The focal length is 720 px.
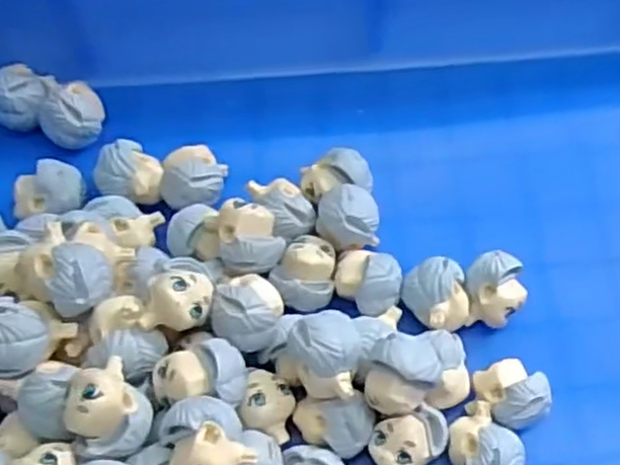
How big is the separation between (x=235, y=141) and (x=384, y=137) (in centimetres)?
6.5

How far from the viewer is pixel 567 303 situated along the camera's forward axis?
0.274m

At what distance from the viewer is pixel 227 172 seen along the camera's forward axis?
0.306 metres

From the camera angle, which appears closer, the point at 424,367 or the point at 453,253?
the point at 424,367

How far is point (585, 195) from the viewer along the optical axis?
0.298 meters

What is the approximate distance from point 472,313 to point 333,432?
0.228 ft

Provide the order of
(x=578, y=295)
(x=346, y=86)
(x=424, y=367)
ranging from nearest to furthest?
(x=424, y=367)
(x=578, y=295)
(x=346, y=86)

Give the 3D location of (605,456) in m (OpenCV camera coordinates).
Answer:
(0.107, 0.081, 0.243)

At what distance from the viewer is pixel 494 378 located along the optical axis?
0.241 m

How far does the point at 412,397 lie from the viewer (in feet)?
0.750

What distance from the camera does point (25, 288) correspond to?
0.248 metres

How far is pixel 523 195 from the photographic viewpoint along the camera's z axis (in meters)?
0.302

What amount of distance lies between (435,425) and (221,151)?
0.491 ft

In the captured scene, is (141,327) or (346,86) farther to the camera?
(346,86)

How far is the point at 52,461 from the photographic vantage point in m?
0.211

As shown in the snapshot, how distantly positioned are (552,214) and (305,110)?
12.0 cm

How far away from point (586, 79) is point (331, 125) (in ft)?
0.397

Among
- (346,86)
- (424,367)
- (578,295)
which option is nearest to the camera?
(424,367)

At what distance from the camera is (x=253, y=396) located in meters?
0.239

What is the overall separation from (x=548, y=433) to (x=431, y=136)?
5.52 inches

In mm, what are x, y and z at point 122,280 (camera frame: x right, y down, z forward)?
(-67, 18, 271)

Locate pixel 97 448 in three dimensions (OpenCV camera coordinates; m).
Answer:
(-0.062, 0.065, 0.218)

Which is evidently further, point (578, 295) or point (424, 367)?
point (578, 295)
